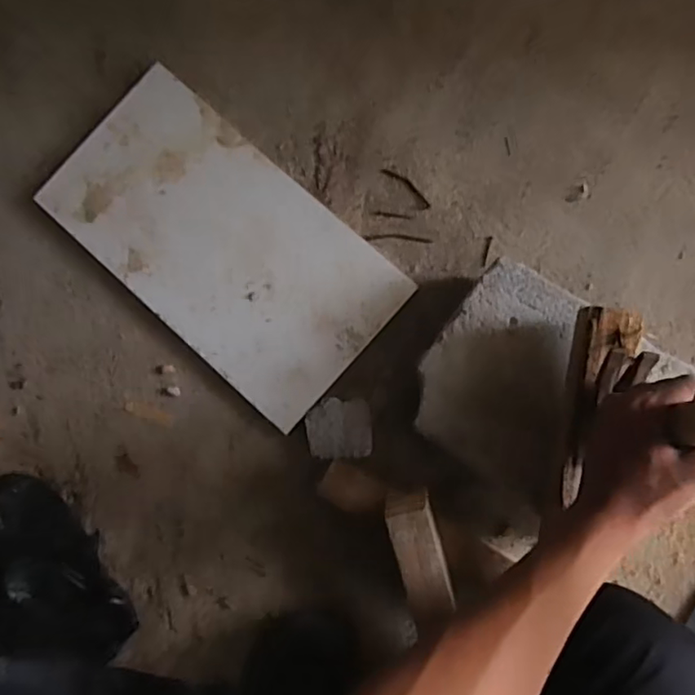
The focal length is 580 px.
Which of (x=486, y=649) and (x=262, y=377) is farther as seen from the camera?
(x=262, y=377)

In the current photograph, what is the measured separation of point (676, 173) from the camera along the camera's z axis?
0.652m

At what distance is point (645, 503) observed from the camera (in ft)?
1.180

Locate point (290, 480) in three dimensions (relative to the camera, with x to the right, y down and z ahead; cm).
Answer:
(-6.2, 14.5, 62.8)

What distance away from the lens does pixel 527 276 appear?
584 millimetres

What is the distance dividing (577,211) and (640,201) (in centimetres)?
6.9

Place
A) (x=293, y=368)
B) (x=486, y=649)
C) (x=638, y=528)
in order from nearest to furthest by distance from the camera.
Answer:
(x=486, y=649)
(x=638, y=528)
(x=293, y=368)

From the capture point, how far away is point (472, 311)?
579 mm

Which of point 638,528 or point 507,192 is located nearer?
point 638,528

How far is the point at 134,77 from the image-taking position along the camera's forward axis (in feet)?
2.379

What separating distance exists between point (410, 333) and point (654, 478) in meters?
0.325

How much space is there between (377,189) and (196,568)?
1.559ft

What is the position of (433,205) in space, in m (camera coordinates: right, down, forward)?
(0.099, -0.163, 0.677)

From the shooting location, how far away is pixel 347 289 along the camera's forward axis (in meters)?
0.649

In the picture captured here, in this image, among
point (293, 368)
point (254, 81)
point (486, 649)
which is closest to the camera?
point (486, 649)

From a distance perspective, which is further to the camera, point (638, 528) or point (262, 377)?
point (262, 377)

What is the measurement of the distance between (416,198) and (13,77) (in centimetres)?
52.4

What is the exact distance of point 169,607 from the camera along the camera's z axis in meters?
0.625

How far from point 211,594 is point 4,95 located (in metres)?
0.651

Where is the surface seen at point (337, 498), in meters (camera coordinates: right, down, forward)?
(-0.010, 0.154, 0.586)

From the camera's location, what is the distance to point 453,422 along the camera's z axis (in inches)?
22.21

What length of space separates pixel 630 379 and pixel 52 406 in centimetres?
60.8

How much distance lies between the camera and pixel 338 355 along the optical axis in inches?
25.28
